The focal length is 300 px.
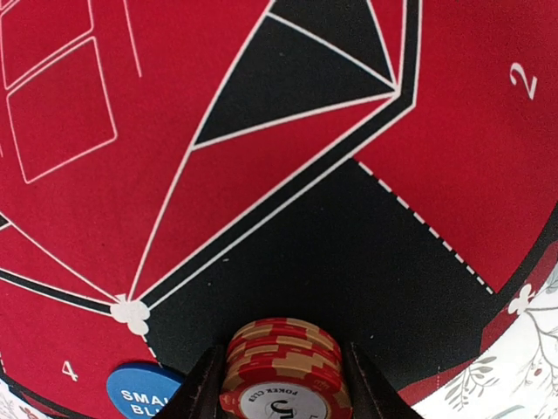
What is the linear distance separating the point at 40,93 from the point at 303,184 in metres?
0.093

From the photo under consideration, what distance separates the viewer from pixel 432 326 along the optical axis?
3.65 inches

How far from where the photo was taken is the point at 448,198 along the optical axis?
81 millimetres

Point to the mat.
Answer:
(375, 262)

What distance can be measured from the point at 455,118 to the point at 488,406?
155 millimetres

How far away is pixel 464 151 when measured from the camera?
0.078 meters

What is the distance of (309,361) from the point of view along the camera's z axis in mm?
72

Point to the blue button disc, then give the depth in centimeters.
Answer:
[144, 394], 9.7 centimeters

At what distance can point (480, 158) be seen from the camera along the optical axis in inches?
3.08

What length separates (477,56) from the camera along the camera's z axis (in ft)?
0.231

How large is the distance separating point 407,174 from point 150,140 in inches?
2.90

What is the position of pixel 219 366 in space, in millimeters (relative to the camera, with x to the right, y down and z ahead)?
(-19, 49, 83)

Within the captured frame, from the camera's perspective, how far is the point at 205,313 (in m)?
0.090

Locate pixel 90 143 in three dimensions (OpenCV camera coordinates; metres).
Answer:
(-0.058, -0.020, 0.077)

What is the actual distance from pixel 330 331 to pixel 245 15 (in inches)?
3.91

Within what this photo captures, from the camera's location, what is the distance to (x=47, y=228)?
0.274 ft
